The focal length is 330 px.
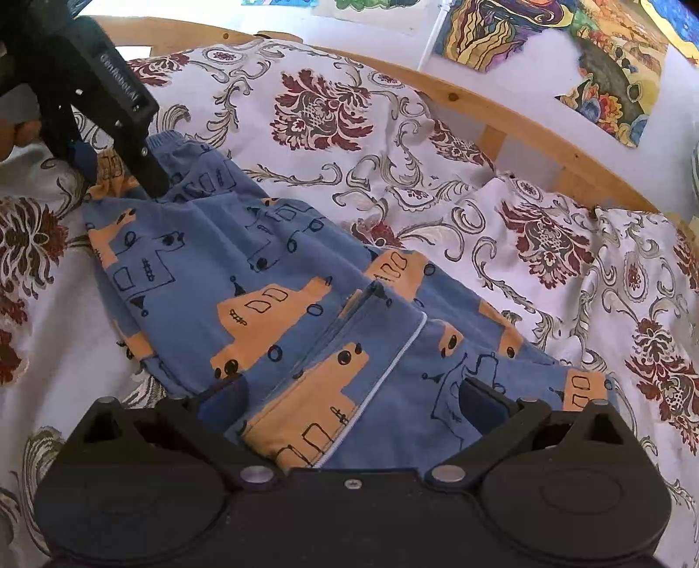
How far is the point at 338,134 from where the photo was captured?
0.397m

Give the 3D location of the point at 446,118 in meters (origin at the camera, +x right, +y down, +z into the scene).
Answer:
(0.185, -0.368, 0.564)

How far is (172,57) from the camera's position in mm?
282

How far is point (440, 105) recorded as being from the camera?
555 millimetres

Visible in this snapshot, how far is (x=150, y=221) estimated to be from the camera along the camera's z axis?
17.7 centimetres

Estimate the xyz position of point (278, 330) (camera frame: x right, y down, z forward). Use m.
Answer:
(-0.040, 0.016, 0.170)

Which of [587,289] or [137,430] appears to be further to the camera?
[587,289]

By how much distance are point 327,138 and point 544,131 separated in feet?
1.480

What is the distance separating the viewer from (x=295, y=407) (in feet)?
0.410

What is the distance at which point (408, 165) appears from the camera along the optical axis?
439 millimetres

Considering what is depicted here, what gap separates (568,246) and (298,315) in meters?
0.369

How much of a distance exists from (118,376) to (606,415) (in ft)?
0.585

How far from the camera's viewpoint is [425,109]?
0.501 metres

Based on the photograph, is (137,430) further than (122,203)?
No

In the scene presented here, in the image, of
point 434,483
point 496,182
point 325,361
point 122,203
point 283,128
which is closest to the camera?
point 434,483

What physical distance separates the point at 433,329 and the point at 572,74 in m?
0.726

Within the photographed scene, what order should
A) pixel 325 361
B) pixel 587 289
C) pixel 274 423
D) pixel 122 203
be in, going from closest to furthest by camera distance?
1. pixel 274 423
2. pixel 325 361
3. pixel 122 203
4. pixel 587 289

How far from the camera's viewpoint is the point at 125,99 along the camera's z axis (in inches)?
4.56

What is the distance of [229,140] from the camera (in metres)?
0.297

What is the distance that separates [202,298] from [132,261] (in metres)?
0.051

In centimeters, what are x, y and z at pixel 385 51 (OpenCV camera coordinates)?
(6.9, -55.8, 57.3)

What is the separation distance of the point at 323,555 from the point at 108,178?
0.255 metres

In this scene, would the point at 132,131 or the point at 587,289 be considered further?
the point at 587,289
